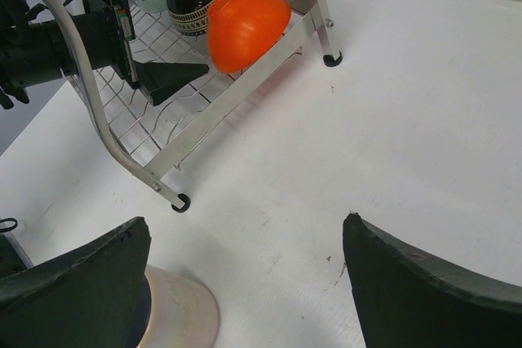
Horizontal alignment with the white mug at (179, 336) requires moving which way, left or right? Left!
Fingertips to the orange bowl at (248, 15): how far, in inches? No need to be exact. Estimated at 12 inches.
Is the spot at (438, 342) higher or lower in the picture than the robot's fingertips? In the picture, the spot at (438, 342) appears lower than the robot's fingertips.
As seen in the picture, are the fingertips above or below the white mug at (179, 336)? The fingertips appear above the white mug at (179, 336) in the picture.
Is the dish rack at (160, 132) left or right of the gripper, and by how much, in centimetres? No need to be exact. Estimate: 12 centimetres to the left.
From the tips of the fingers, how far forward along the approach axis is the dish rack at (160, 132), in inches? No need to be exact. 11 inches forward.
